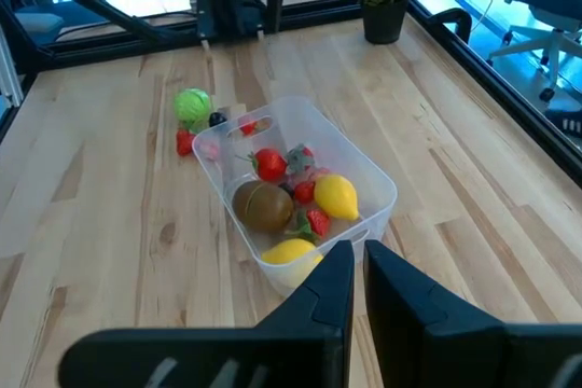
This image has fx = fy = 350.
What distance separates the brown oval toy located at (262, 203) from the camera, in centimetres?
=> ~35.5 centimetres.
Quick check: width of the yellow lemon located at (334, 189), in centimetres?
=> ~3.9 centimetres.
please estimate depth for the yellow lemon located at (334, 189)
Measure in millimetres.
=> ~331 millimetres.
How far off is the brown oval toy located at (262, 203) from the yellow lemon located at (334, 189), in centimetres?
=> ~7.7 centimetres.
